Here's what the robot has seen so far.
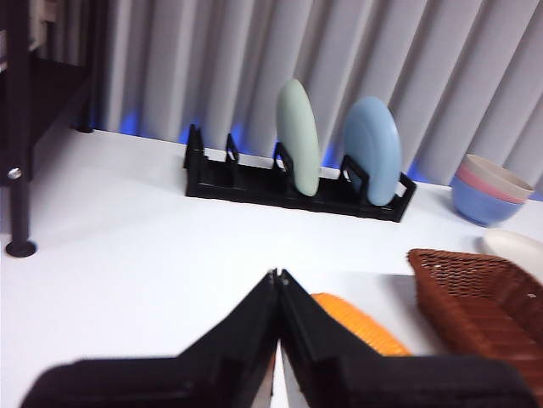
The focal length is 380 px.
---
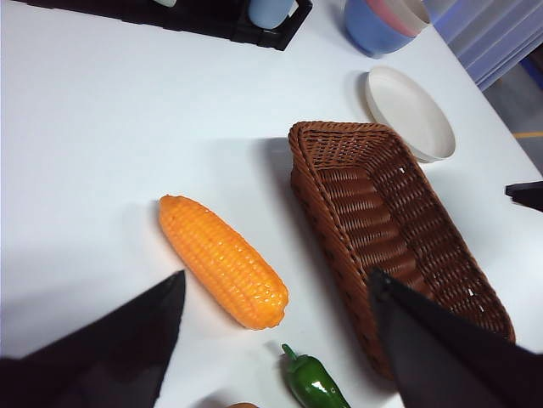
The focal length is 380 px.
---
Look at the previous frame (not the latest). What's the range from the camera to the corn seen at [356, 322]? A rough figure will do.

15 in

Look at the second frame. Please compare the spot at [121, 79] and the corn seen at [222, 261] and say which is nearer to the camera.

the corn seen at [222, 261]

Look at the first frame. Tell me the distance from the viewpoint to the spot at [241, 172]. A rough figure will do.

27 in

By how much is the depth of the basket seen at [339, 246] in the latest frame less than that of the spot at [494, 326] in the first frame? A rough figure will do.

6 in

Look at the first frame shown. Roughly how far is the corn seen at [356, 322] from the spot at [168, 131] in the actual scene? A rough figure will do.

22 in

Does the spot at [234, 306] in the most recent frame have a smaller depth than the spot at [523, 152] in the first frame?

yes

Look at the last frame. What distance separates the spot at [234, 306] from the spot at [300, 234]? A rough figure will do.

5 in

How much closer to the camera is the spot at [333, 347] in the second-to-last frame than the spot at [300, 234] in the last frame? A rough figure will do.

13 in

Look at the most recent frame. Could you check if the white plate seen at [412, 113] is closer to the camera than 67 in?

yes

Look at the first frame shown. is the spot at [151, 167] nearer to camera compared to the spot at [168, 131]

yes

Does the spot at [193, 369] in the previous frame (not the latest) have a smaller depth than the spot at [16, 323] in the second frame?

yes

